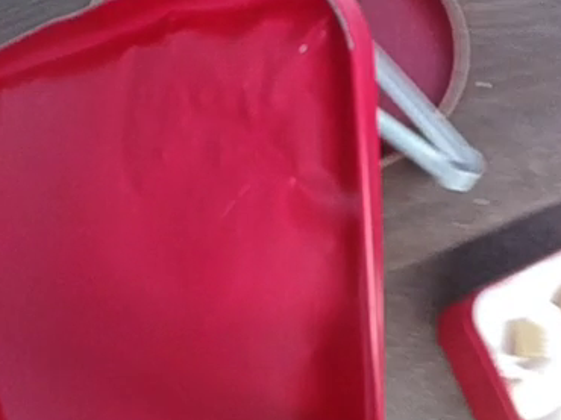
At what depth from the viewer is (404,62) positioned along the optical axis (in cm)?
40.7

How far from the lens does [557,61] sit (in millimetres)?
431

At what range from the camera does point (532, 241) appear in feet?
1.176

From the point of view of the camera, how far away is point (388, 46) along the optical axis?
41.3 cm

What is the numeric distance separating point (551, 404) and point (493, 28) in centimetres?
34.3

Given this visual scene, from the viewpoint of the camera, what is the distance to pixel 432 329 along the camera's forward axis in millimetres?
329

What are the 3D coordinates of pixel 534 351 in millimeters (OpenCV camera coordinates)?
(171, 98, 309)

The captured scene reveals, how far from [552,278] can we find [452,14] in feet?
0.783

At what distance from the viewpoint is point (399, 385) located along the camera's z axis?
31.4 centimetres

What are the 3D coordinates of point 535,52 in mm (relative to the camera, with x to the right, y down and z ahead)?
(241, -155, 431)

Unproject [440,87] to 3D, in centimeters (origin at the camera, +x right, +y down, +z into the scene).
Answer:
(12.5, -9.9, 38.4)

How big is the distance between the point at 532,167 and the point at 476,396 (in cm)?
19.9

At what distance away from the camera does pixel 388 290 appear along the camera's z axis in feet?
1.107

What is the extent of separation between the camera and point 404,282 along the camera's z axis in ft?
1.114

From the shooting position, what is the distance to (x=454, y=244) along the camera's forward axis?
0.353 metres

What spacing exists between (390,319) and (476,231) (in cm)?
9.7
